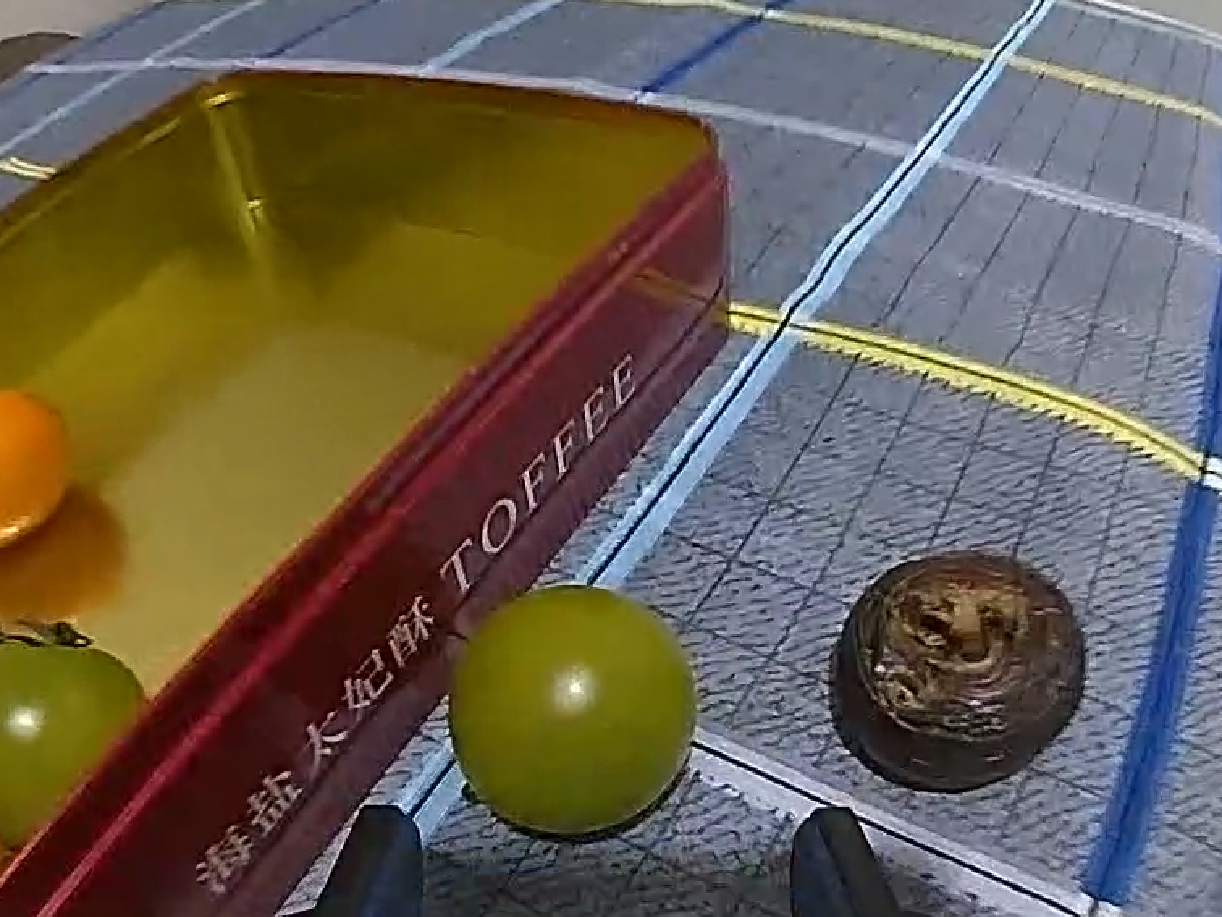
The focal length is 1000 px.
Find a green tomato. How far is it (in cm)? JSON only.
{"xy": [37, 717], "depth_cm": 13.7}
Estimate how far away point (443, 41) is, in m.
0.387
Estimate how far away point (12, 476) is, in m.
0.190
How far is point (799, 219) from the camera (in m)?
0.259
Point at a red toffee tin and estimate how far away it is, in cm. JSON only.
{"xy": [450, 515], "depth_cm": 15.2}
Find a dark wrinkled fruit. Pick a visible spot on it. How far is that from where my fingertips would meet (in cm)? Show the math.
Where the fingertips would meet: pixel (608, 851), depth ≈ 12.9 cm
Dark wrinkled fruit: pixel (959, 668), depth ≈ 13.8 cm
Forward = object depth − fingertip depth = 13.8 − 12.9 = 0.9 cm
Right of the fingertips ≈ 5.1 cm
Down from the fingertips ≈ -2.3 cm
Straight-line distance = √(forward² + right² + down²) = √(0.9² + 5.1² + (-2.3)²) = 5.7 cm
